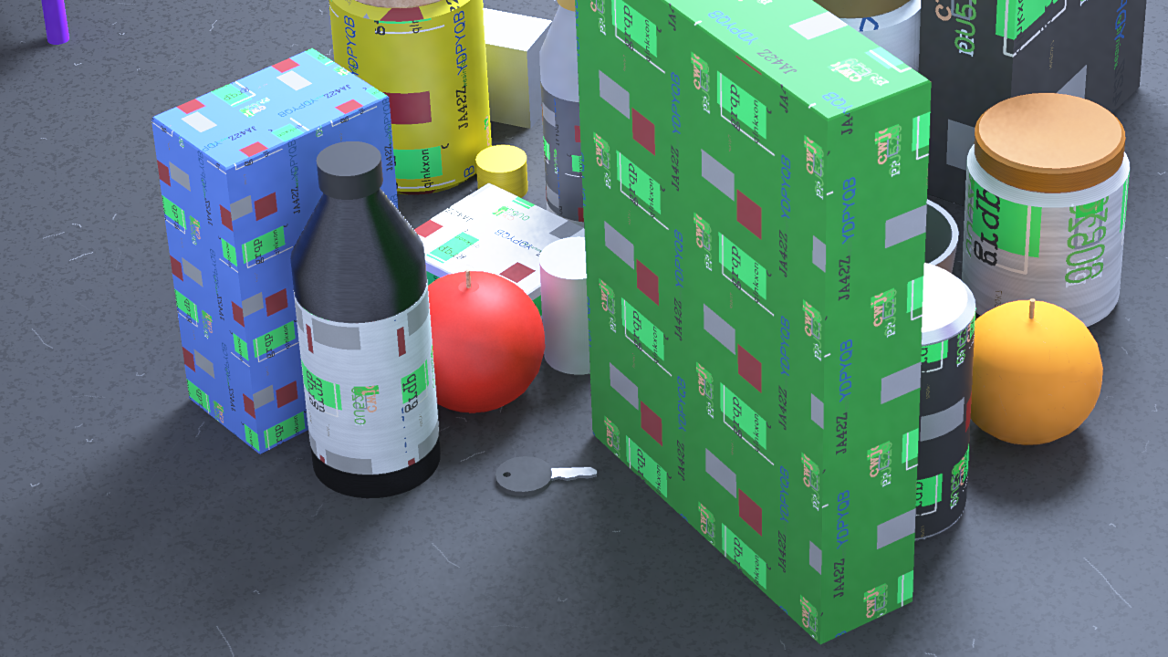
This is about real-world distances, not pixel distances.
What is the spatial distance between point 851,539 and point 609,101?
22.6cm

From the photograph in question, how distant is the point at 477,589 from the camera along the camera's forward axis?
145.4 centimetres

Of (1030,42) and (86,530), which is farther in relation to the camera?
(1030,42)

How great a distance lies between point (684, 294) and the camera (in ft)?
4.62

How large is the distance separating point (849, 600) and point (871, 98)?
26.2cm

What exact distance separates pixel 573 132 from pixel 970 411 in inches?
11.86

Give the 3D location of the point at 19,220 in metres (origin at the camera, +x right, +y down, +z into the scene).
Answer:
(-0.313, -0.060, 1.723)

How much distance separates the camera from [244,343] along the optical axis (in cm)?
150.4

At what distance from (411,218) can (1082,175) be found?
0.38 m

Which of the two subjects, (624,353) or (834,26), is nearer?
(834,26)

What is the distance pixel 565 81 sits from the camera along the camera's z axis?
162.7 centimetres

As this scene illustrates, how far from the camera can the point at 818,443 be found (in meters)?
1.35

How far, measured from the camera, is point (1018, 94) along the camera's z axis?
5.418ft

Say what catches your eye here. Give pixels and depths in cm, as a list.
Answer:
- box (254,228): 147.2 cm
- cylinder (503,169): 171.1 cm

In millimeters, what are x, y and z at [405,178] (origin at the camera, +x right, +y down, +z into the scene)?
(-99, -83, 1717)

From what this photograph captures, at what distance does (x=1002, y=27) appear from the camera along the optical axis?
162.4 centimetres

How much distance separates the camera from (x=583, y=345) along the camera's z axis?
1.58 metres

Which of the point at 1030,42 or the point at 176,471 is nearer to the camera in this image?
the point at 176,471
